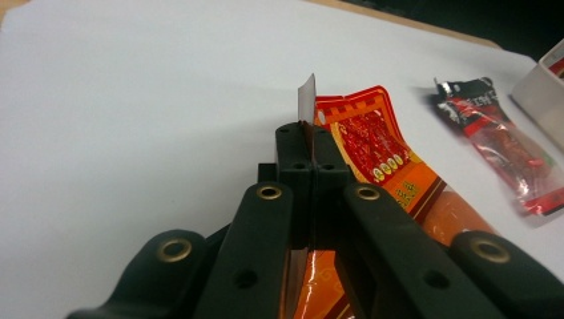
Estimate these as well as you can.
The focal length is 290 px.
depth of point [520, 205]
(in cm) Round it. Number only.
24
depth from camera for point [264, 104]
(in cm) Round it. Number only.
20
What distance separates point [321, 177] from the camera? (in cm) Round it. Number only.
8
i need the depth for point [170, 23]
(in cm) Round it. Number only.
22
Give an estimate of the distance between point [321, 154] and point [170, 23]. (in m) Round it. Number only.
0.19
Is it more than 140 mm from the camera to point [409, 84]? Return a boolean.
True
